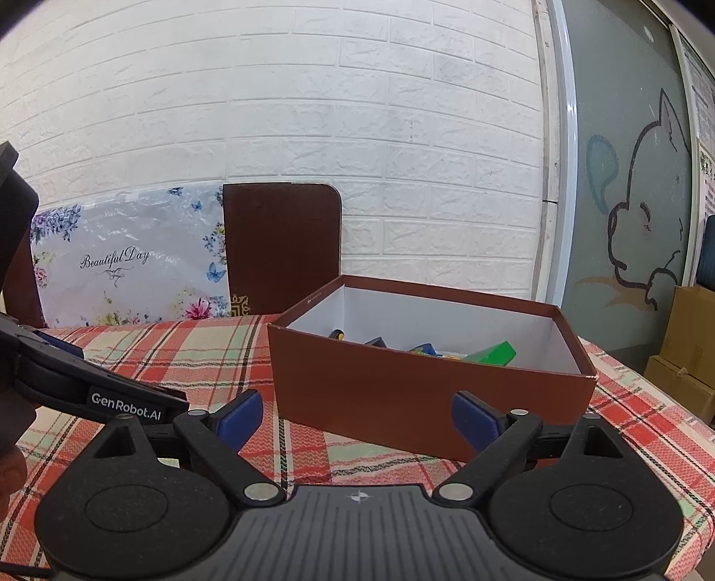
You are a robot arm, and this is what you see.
Q: camera to pixel (x=86, y=336) distance pls
(in centimetres)
A: 36 centimetres
Q: pixel (x=508, y=175) or pixel (x=539, y=288) nearer to camera
A: Pixel (x=508, y=175)
Q: Quick one: depth of pixel (x=490, y=109)? (in centimetres)
A: 48 centimetres
Q: Pixel (x=209, y=280) — depth? (in centimetres)
A: 46 centimetres
Q: Guess how far pixel (x=470, y=513) is from the lens. (in centimetres)
A: 5 centimetres
Q: How much distance separates the camera from pixel (x=267, y=142)? (in centimetres)
A: 43 centimetres
